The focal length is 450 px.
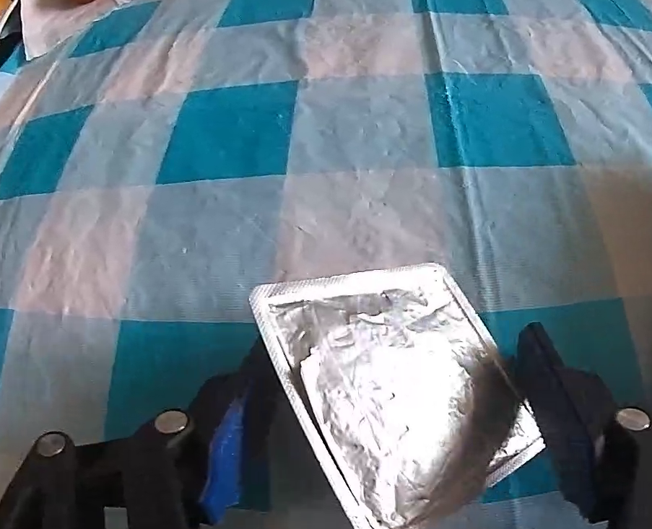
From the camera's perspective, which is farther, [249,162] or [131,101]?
[131,101]

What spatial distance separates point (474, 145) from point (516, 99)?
3.7cm

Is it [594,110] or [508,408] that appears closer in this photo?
[508,408]

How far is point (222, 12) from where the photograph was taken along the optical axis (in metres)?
0.229

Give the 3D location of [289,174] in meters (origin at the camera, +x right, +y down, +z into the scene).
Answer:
(-0.014, -0.033, 0.161)

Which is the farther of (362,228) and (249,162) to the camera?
(249,162)

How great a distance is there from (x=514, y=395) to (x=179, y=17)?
26.7 centimetres

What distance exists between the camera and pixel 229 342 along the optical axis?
13.3 centimetres

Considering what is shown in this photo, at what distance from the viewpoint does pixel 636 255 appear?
4.96 inches

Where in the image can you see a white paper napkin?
(37, 11)

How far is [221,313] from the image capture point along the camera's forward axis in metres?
0.137

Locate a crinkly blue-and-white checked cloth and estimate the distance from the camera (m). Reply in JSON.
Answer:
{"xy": [377, 119], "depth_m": 0.169}

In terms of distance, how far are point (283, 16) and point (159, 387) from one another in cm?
19.7

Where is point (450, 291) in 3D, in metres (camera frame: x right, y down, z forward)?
(0.034, 0.008, 0.118)

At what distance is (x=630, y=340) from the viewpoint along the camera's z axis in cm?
11.3

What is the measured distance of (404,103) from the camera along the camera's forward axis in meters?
0.172

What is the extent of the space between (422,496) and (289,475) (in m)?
0.038

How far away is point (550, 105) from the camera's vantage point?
163 mm

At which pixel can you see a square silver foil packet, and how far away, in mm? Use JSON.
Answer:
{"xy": [398, 393], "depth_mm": 101}

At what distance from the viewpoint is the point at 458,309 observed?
11.5 cm
